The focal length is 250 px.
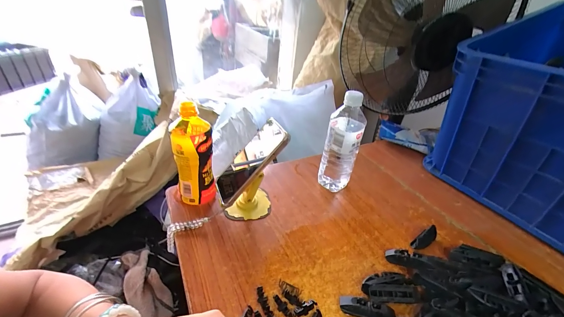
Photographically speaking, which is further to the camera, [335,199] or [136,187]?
[136,187]

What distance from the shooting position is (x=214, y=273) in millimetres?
369

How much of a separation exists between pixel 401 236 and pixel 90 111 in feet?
4.325

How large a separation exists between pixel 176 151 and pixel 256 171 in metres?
0.136

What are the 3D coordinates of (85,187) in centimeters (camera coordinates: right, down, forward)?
(-67.5, 10.1, 85.8)

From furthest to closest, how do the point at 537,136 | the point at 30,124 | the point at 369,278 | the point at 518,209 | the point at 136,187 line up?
the point at 30,124 → the point at 136,187 → the point at 518,209 → the point at 537,136 → the point at 369,278

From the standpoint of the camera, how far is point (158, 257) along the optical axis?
678 mm

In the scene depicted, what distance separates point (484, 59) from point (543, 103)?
0.380 ft

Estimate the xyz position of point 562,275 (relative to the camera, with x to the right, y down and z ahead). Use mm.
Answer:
(477, 199, 424)

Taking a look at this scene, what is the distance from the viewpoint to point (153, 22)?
921mm

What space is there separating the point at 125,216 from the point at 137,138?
1.188ft

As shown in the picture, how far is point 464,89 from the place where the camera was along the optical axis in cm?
51.3

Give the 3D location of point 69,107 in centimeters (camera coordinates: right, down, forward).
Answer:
(-85.8, -20.7, 100.9)

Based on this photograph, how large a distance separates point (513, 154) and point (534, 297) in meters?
0.257

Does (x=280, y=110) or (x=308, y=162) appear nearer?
(x=308, y=162)

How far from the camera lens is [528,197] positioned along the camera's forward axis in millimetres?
489

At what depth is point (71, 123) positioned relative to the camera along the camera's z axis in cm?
101.2

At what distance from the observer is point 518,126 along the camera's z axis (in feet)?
1.476

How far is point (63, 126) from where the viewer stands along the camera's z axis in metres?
1.003

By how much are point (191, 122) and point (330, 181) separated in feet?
1.038

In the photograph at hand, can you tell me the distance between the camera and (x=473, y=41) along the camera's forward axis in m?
0.526

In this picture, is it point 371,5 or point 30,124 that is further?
point 30,124

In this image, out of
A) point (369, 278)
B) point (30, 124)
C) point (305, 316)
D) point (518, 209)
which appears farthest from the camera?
point (30, 124)
